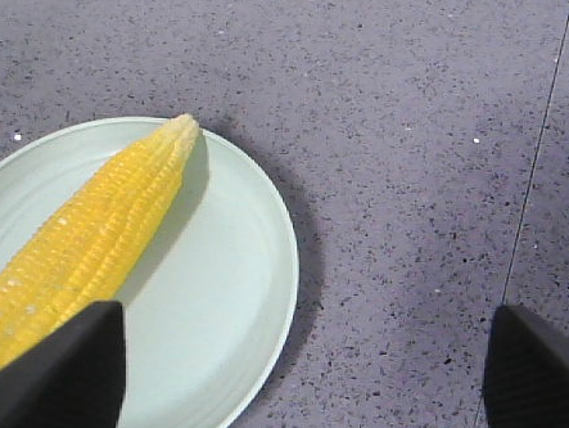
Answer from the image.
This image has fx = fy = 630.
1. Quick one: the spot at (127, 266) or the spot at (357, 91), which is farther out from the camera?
spot at (357, 91)
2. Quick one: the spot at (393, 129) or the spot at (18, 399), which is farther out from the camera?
spot at (393, 129)
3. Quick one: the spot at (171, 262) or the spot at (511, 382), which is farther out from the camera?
spot at (171, 262)
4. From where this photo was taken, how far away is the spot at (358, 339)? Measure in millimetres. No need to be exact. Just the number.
331
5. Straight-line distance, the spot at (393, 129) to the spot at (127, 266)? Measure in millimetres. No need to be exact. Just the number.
178
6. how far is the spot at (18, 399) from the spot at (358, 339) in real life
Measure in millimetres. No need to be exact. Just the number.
261
